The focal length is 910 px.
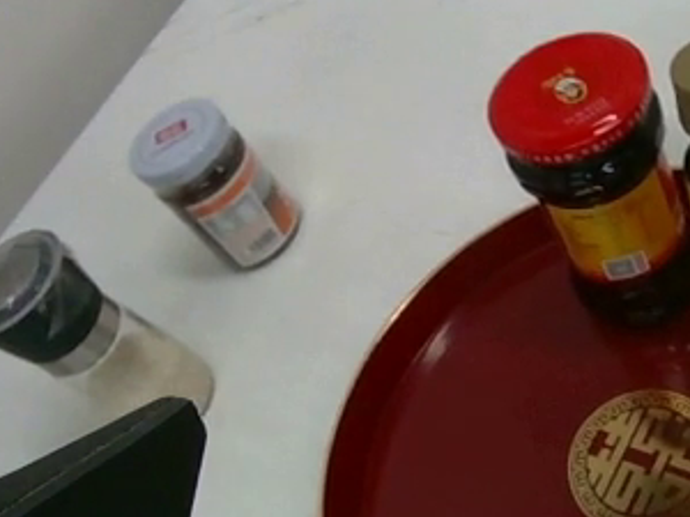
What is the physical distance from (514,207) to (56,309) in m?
0.246

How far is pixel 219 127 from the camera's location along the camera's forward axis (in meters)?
0.535

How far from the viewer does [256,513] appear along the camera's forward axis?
1.557ft

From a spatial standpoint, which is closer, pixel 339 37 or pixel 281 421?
pixel 281 421

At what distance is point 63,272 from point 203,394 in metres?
0.118

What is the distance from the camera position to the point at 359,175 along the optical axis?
596mm

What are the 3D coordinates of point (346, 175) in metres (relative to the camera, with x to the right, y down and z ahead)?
(0.002, -0.054, 0.602)

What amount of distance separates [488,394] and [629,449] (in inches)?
3.13

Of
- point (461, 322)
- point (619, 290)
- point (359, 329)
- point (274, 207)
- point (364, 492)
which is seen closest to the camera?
point (619, 290)

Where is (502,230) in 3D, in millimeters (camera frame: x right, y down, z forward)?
(83, -15, 474)

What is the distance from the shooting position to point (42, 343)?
18.19 inches

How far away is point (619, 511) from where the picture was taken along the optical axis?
0.374 m

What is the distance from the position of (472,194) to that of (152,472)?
16.62 inches

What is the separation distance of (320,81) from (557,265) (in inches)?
11.13

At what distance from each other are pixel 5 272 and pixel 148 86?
1.190 ft

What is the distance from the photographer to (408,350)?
47.5 centimetres

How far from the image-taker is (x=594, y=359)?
1.392 feet

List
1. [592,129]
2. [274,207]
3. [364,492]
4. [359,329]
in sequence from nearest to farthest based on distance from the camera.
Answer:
1. [592,129]
2. [364,492]
3. [359,329]
4. [274,207]

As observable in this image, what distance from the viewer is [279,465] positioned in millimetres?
486

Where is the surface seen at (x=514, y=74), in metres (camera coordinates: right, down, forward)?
(0.069, -0.075, 0.367)

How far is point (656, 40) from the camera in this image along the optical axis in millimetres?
539

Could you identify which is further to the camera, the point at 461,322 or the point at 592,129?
the point at 461,322
